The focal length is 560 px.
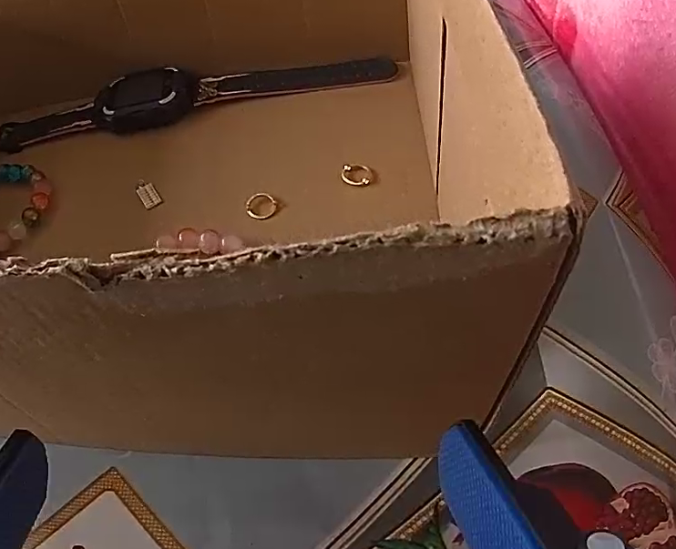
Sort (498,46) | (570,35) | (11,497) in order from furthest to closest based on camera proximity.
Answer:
(570,35), (498,46), (11,497)

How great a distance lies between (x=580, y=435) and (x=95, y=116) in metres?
0.277

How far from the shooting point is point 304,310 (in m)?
0.093

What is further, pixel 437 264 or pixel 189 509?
pixel 189 509

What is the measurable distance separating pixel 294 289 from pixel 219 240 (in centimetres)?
14.0

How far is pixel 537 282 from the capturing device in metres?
0.088

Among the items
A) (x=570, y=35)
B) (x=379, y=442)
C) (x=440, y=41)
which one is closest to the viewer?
(x=379, y=442)

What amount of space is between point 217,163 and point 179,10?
0.091 meters

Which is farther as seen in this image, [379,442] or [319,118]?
[319,118]

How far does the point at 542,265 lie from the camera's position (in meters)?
0.084

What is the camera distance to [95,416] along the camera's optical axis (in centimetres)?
14.5

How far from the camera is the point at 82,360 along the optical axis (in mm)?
111

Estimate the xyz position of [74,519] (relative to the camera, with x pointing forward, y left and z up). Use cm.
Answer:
(16.1, 8.7, -8.4)

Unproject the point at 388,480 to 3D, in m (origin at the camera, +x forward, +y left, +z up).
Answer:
(0.167, -0.017, -0.064)

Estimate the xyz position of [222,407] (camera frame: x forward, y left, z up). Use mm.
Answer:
(133, 28, -33)

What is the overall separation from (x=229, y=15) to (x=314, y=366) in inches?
8.85

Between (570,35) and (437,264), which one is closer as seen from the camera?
(437,264)

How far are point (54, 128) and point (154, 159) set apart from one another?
0.078 metres

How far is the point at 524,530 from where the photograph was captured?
79 millimetres

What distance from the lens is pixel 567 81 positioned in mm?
290

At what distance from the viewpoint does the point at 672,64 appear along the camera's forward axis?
0.800ft

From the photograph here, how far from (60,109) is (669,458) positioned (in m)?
0.353

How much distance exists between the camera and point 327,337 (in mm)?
102
